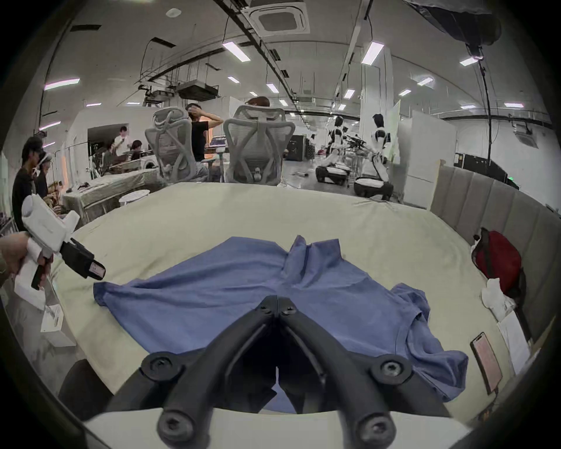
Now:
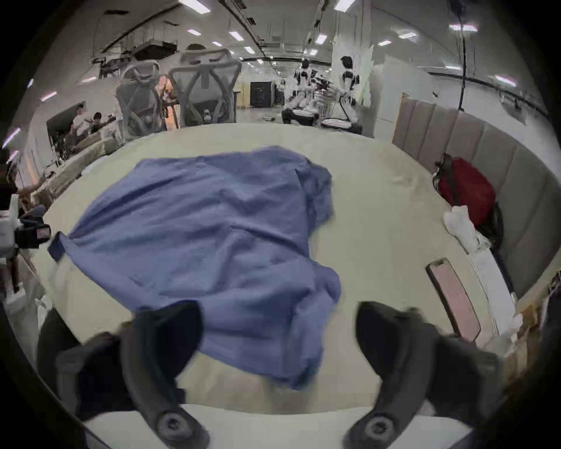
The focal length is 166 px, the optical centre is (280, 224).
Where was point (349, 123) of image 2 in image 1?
[381, 182]
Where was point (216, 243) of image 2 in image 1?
hidden
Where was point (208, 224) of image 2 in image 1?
hidden
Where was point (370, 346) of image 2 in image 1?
on the gripper
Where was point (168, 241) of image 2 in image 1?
hidden
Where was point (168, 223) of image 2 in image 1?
hidden
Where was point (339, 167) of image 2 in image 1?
[404, 255]
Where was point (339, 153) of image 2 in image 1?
[397, 236]
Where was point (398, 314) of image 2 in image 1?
on the gripper
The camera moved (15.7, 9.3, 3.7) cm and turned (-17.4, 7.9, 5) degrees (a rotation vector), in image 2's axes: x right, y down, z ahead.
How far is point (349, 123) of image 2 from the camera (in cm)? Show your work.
Same point in image 1: (381, 182)
Lens distortion: too large to triangulate
Estimated depth ≈ 232.3 cm
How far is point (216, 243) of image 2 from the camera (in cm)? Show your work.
Same point in image 1: hidden, so can't triangulate
Estimated depth ≈ 21.2 cm
